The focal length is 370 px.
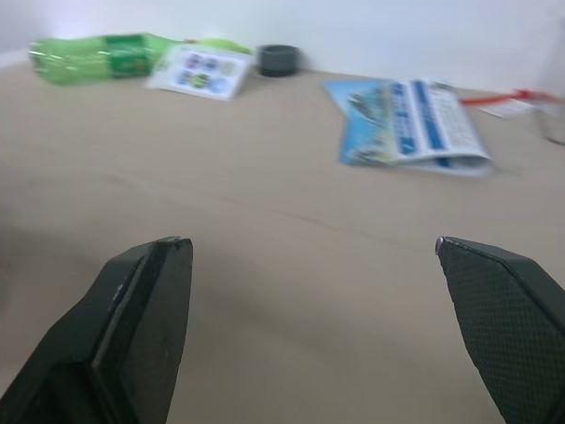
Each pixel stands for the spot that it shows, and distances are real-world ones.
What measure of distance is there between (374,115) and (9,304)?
39.5cm

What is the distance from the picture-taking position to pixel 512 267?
0.240 ft

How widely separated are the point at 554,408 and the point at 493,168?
13.47 inches

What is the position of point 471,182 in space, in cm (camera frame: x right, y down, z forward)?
(17.2, -2.7, 33.4)

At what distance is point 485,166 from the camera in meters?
0.354

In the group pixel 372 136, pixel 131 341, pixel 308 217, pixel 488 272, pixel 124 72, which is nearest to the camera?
pixel 131 341

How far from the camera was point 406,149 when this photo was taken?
36.3 cm

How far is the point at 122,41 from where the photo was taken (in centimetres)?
57.7

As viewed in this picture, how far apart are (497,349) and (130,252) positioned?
0.080 m

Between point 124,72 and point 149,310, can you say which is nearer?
point 149,310

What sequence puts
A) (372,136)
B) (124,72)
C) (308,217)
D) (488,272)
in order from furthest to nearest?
(124,72)
(372,136)
(308,217)
(488,272)

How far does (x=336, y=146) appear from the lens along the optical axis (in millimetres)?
389

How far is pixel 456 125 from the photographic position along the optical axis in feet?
1.296

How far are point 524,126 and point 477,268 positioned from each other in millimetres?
448

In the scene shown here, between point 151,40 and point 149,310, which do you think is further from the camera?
point 151,40

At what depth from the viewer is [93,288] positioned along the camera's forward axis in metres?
0.067

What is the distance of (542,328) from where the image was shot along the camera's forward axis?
63 mm

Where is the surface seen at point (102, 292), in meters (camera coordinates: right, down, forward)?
(-0.032, 0.014, 0.065)

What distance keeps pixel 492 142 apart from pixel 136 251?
425 mm

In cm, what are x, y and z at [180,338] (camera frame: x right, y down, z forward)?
(-2.4, 3.0, 8.5)

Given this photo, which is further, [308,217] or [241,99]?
[241,99]

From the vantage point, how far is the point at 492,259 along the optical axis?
7.7 cm
